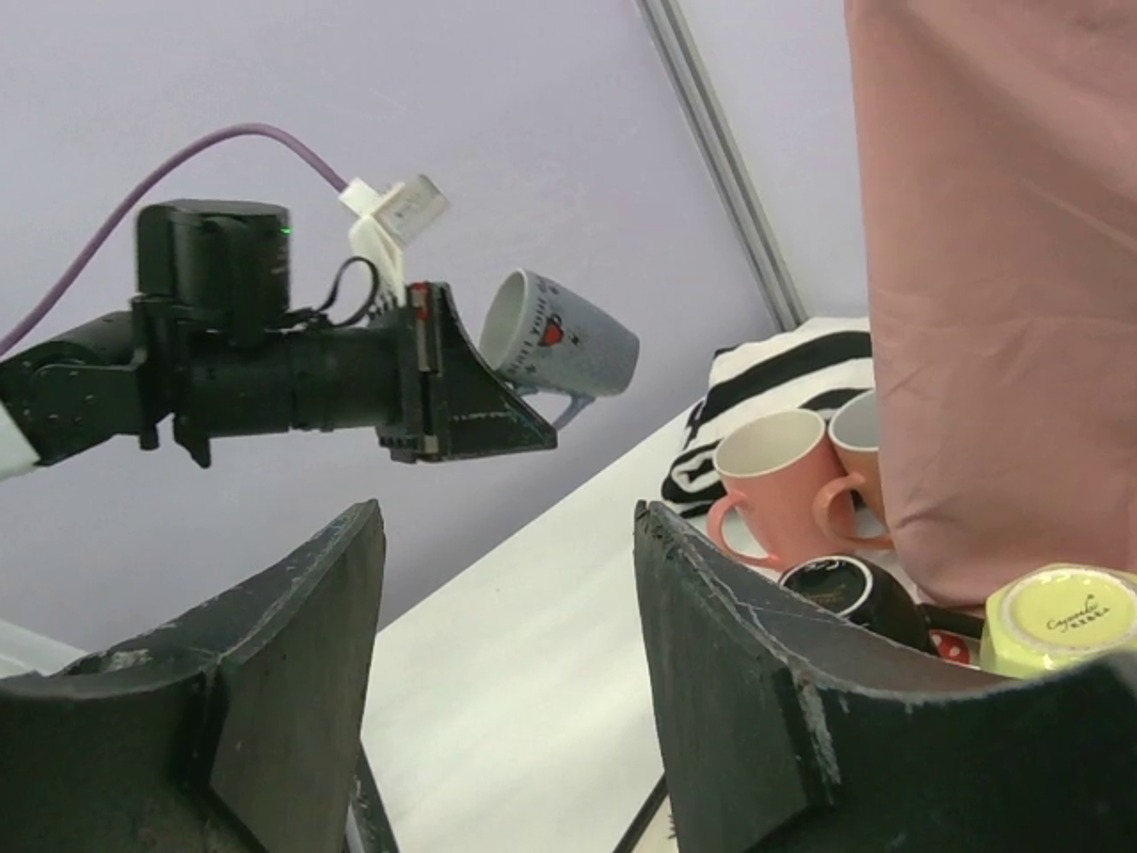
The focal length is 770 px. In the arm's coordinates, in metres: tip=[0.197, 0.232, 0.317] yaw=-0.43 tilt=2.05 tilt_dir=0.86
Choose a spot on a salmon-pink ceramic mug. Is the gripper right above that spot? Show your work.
Salmon-pink ceramic mug: pixel (798, 466)
Going straight down, the gripper lands: below the image
Error right in the image ≈ 0.107 m
Error up in the image ≈ 0.333 m
Image right, in the arm's axes = (cos(yaw), sin(yaw)) = (cos(-0.43), sin(-0.43)) = (0.909, -0.417)
Image up, in the arm's axes = (-sin(yaw), cos(yaw)) = (0.417, 0.909)
Move = error right × image right + error up × image up = 0.107 × (0.909, -0.417) + 0.333 × (0.417, 0.909) = (0.236, 0.258) m
Goal = tip + move = (0.197, 0.232) + (0.236, 0.258) = (0.433, 0.490) m
Distance to move = √(0.236² + 0.258²) = 0.350 m
Lined up (within 0.02 m)? 0.350 ≥ 0.02, so no
